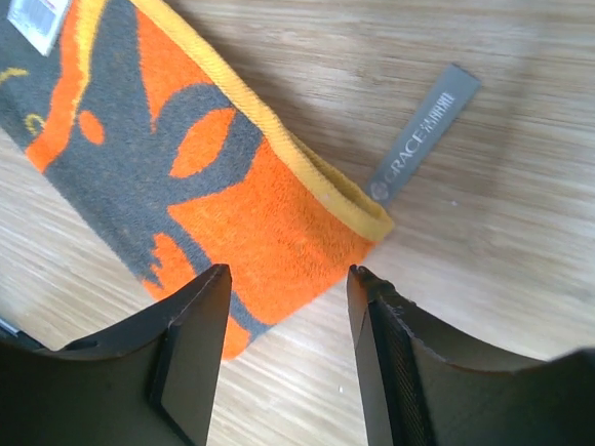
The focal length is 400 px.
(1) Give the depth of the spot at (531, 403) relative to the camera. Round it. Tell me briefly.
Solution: Roughly 4 cm.
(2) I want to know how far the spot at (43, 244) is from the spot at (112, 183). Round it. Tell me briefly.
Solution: It's about 15 cm.
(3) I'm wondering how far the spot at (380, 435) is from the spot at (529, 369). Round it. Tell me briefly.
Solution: I'd say 7 cm.
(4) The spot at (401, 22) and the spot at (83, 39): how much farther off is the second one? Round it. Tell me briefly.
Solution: The gap is 5 cm.
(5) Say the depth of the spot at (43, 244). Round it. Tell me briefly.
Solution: 32 cm from the camera.
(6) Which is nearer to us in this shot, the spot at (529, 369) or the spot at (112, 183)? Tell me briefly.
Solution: Should be the spot at (529, 369).
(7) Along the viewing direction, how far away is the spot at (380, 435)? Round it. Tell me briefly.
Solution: Depth: 10 cm.
